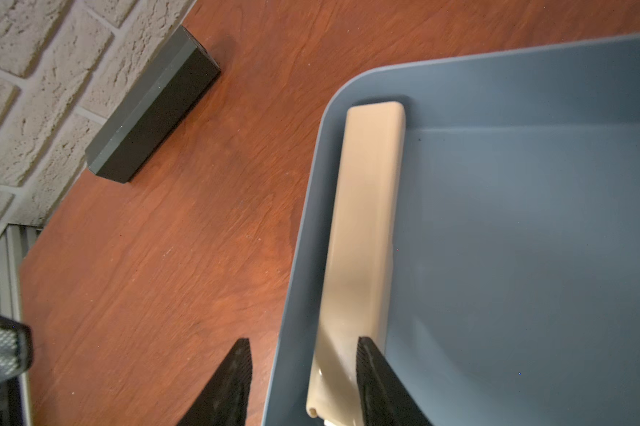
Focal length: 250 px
Q1. In the end effector's frame, what displacement reaches the storage box at pixel 534,245 in centimetres?
A1. Right: 10.0 centimeters / up: 2.8 centimeters / forward: 3.1 centimeters

